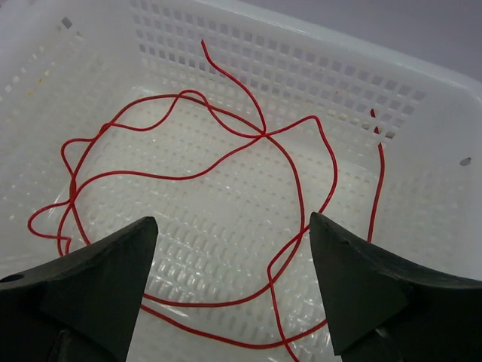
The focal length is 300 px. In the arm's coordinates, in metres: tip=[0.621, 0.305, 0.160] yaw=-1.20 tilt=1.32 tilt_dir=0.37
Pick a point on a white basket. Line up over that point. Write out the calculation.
White basket: pixel (77, 59)
Going straight down, the gripper lands at: (236, 263)
Offset right in the image: about -0.141 m
Offset up in the image: about 0.165 m
Image right, in the arm's axes = (cos(yaw), sin(yaw)) = (cos(-1.20), sin(-1.20)) = (0.362, -0.932)
Image up, in the arm's axes = (-sin(yaw), cos(yaw)) = (0.932, 0.362)
Move = offset right * image right + offset up * image up = -0.141 * (0.362, -0.932) + 0.165 * (0.932, 0.362) = (0.103, 0.191) m
New position = tip + move = (0.621, 0.305) + (0.103, 0.191) = (0.724, 0.496) m
Length of the move = sqrt(0.103^2 + 0.191^2) = 0.217 m
Lined up already (within 0.02 m)? 0.217 >= 0.02, so no
